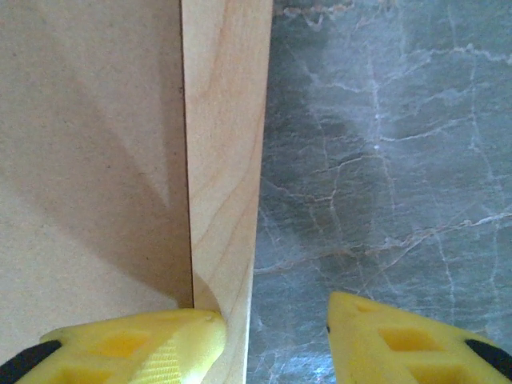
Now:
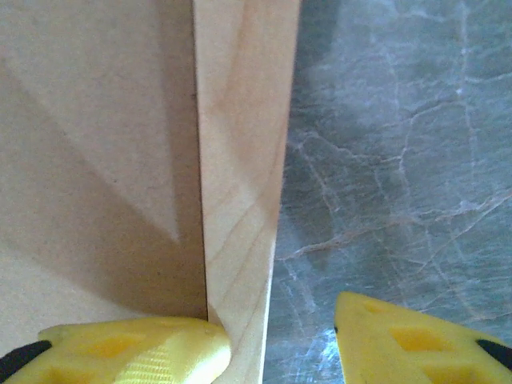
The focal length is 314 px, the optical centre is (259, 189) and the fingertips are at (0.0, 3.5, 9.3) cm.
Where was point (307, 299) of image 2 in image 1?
[254, 318]
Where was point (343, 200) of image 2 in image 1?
[283, 231]
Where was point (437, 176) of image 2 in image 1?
[363, 215]
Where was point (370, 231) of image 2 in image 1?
[308, 260]
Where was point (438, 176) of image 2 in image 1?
[365, 215]
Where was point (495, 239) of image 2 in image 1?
[418, 273]
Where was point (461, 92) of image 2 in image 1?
[378, 148]
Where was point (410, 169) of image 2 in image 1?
[340, 208]
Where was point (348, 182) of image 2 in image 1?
[287, 216]
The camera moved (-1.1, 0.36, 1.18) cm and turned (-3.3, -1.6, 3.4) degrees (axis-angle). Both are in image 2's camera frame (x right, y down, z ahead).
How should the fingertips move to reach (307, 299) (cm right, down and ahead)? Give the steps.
Same point in image 1: (254, 318)
Lens distortion: small
Corrected for the turn = (254, 318) rotated by (3.3, 1.6, -3.4) degrees = (270, 297)
Shift in x = 270 − 307 = -37 px
Pixels from centre = 270 − 259 = 11 px
Depth = (focal length × move right − pixels from centre × move ahead) ÷ shift = (314 × (-1.1) − 11 × 1.18) ÷ (-37) = (-345.4 − 12.98) ÷ (-37) = -358.38 ÷ (-37) = 9.7 cm
Right of the camera = (x − centre x) × depth ÷ focal length = (307 − 259) × 9.7 ÷ 314 = 1.5 cm
Down from the camera = (y − centre y) × depth ÷ focal length = (299 − 189) × 9.7 ÷ 314 = 3.4 cm
From the fingertips = (right, down, depth) − fingertips = (1.5, 3.4, 9.7) − (0.0, 3.5, 9.3) = (1.5, -0.1, 0.4) cm
Between the fingers? yes
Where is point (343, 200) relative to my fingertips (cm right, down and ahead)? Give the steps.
Same point in image 1: (283, 231)
Lens distortion: small
Corrected for the turn = (283, 231) rotated by (3.3, 1.6, -3.4) degrees = (294, 211)
Shift in x = 294 − 343 = -49 px
Pixels from centre = 294 − 259 = 35 px
Depth = (focal length × move right − pixels from centre × move ahead) ÷ shift = (314 × (-1.1) − 35 × 1.18) ÷ (-49) = (-345.4 − 41.3) ÷ (-49) = -386.7 ÷ (-49) = 7.9 cm
Right of the camera = (x − centre x) × depth ÷ focal length = (343 − 259) × 7.9 ÷ 314 = 2.1 cm
Down from the camera = (y − centre y) × depth ÷ focal length = (200 − 189) × 7.9 ÷ 314 = 0.3 cm
From the fingertips = (right, down, depth) − fingertips = (2.1, 0.3, 7.9) − (0.0, 3.5, 9.3) = (2.1, -3.2, -1.4) cm
Between the fingers? no
